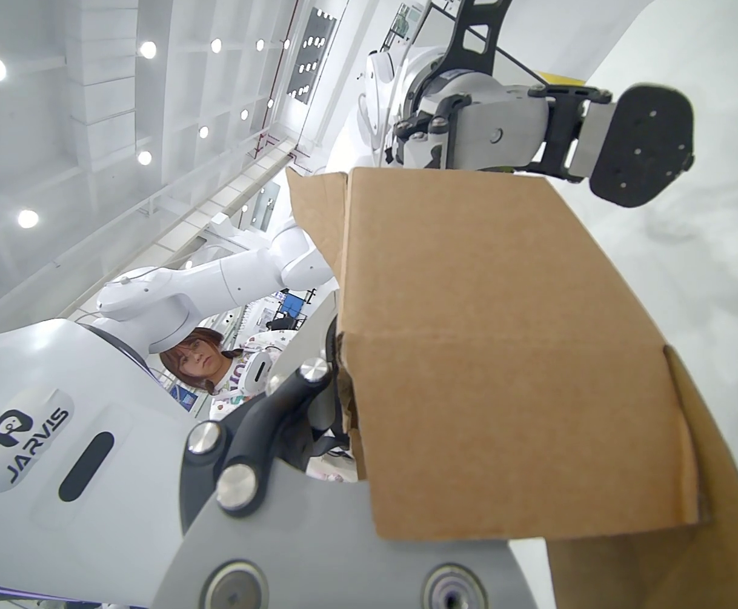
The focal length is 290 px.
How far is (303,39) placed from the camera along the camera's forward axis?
16.898 feet

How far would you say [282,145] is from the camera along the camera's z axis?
635.2cm

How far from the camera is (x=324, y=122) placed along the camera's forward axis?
5.843 m

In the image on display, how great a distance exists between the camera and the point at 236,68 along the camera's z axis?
4673 millimetres

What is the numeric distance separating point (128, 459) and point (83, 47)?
4797 millimetres

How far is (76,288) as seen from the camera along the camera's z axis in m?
3.942

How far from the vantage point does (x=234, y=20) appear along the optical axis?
402.7 centimetres

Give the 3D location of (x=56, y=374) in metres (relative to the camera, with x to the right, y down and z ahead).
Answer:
(-0.338, 0.078, 0.283)

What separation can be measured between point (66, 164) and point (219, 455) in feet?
17.280

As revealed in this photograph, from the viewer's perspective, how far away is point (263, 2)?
4319 mm

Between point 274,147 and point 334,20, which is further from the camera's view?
point 274,147

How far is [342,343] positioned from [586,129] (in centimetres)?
17.7

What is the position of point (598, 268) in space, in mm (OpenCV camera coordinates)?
(64, -10, 78)

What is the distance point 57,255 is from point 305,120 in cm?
507.2

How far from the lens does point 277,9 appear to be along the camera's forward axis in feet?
15.199

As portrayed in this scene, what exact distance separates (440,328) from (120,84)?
5343 millimetres

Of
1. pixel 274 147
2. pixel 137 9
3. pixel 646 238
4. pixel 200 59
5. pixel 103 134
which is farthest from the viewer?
pixel 274 147

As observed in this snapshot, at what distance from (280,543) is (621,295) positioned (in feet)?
0.307

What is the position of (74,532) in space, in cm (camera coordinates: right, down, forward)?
(-28.9, 22.7, 25.2)

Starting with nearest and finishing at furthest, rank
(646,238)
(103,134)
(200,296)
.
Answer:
(646,238) → (200,296) → (103,134)

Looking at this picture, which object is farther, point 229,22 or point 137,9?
point 229,22

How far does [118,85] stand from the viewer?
3.176 metres

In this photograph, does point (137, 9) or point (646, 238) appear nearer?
point (646, 238)
